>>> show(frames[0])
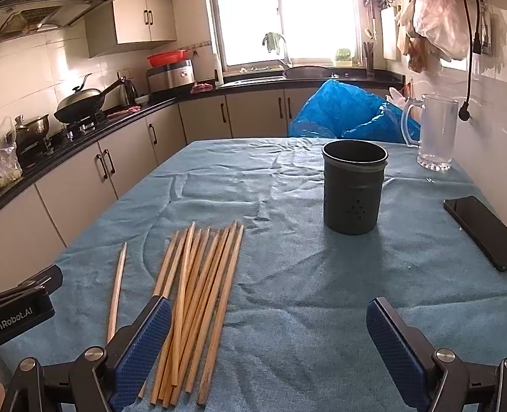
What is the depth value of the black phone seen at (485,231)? ~0.265 meters
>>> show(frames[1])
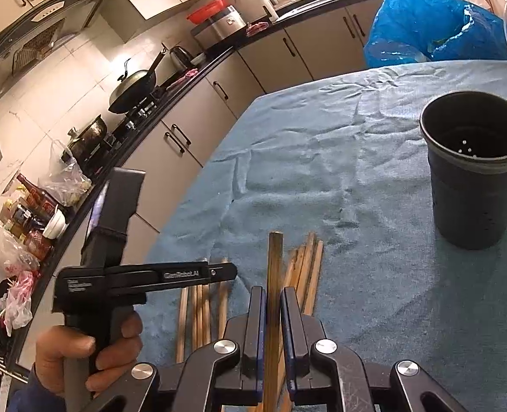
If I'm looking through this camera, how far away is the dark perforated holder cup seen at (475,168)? ~0.109 meters
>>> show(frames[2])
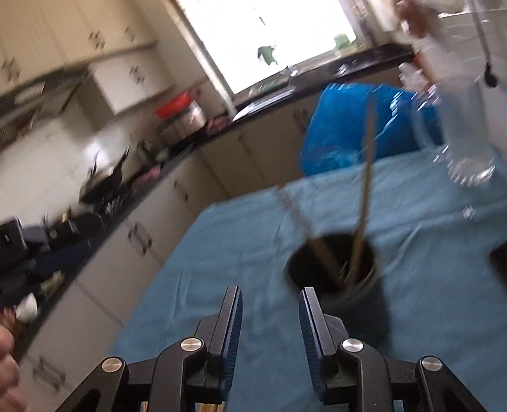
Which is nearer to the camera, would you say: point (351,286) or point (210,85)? Point (351,286)
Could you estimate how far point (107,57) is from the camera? ~1.450 meters
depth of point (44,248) ~0.121 meters
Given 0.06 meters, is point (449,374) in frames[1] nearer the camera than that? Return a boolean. False
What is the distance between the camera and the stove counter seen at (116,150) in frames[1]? ~1.046 meters
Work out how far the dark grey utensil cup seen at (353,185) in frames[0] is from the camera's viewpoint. ~0.284 meters
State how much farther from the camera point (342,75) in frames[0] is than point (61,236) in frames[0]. ~0.756 meters
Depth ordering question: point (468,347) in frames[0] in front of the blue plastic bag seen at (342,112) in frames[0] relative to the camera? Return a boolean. True
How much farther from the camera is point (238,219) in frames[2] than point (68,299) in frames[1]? 0.439 meters
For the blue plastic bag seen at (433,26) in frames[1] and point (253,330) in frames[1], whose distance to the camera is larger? The blue plastic bag seen at (433,26) in frames[1]
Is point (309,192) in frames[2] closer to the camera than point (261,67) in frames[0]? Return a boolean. True
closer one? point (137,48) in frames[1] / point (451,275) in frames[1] Point (451,275) in frames[1]
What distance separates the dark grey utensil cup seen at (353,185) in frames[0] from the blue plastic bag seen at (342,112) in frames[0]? ~0.657 meters
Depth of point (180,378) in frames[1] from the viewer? ~0.061 meters
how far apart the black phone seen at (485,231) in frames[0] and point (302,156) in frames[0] ~0.388 meters
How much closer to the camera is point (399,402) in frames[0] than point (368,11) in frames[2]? 1.065 meters
